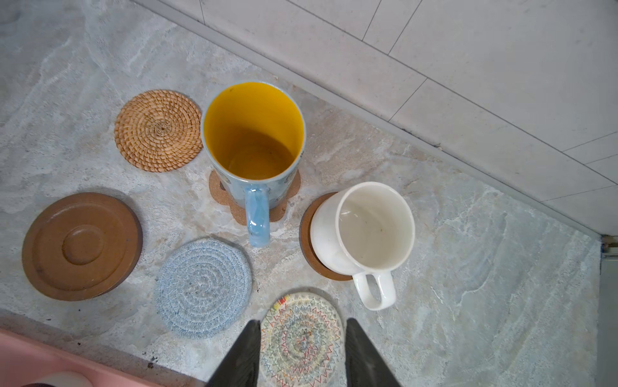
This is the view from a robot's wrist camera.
(1) Teleop here, how wide is the grey-blue crochet coaster @ (202, 289) so I can set the jaws?
Solution: 10.6 centimetres
(2) Between the dark wooden coaster @ (324, 272) and the rattan coaster @ (157, 120), how far is it?
Solution: 28.4 centimetres
